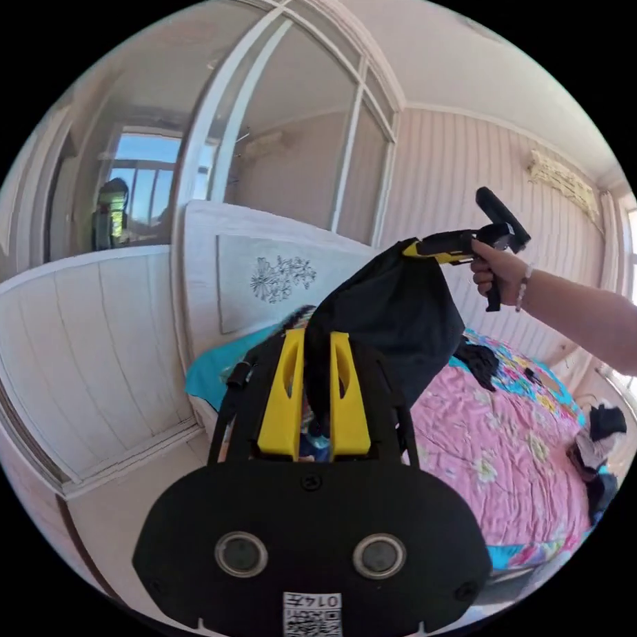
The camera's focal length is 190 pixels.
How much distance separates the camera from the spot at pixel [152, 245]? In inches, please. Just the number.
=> 18.6
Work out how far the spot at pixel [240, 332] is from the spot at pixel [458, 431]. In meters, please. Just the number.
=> 0.850
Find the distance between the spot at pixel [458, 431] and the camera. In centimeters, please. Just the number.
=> 44.2
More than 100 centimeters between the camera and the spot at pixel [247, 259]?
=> No
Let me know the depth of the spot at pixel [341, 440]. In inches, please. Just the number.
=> 2.3
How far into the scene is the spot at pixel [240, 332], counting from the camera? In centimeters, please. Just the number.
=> 73.1
